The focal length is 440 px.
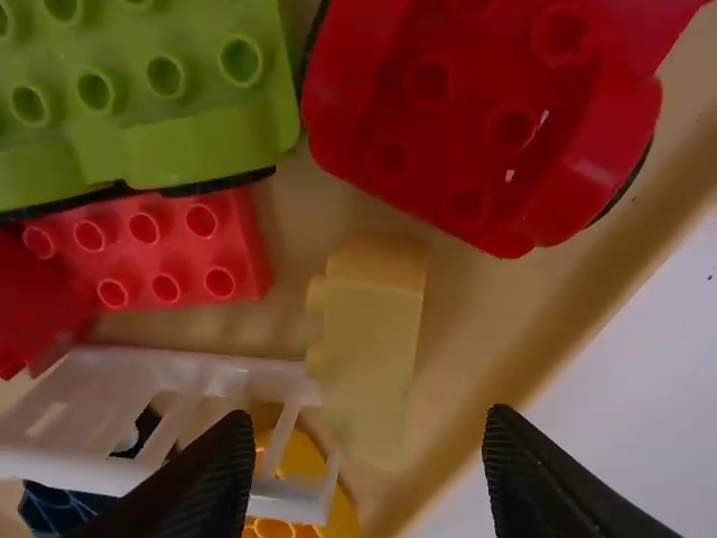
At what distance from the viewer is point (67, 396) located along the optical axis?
123 mm

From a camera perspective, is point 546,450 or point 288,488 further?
point 288,488

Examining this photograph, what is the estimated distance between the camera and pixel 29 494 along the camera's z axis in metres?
0.135

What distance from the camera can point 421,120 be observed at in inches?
3.15

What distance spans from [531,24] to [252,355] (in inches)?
4.41

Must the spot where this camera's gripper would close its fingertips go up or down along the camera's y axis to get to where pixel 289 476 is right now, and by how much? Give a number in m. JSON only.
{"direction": "down", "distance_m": 0.021}

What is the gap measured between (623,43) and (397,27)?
1.41 inches

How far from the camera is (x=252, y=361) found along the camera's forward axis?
0.132 meters

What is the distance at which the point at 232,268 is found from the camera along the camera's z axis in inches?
4.45

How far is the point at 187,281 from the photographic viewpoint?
11.6 centimetres

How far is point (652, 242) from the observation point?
10.3cm

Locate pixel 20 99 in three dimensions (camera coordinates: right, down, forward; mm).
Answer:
(-71, -35, 88)

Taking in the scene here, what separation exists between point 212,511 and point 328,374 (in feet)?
0.119

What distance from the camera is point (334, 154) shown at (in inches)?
3.43

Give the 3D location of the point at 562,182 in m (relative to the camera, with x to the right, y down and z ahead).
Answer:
(0.032, -0.015, 0.073)

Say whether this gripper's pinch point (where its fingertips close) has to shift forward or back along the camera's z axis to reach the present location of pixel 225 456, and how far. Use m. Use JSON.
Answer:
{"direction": "back", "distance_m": 0.019}

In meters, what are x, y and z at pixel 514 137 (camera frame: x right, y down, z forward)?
(0.026, -0.024, 0.077)

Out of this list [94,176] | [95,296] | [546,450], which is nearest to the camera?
[546,450]

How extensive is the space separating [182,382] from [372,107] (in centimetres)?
10.1

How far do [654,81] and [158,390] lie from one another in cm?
14.3

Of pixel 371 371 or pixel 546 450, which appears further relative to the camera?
pixel 371 371

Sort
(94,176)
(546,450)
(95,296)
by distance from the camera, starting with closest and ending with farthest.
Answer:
1. (546,450)
2. (94,176)
3. (95,296)

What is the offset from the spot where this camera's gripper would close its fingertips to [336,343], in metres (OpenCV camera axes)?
(-0.007, -0.019, 0.001)

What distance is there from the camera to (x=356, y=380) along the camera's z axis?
0.099 m

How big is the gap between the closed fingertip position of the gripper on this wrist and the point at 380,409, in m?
0.007

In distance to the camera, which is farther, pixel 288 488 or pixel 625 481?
pixel 625 481

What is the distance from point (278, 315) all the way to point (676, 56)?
0.113 m
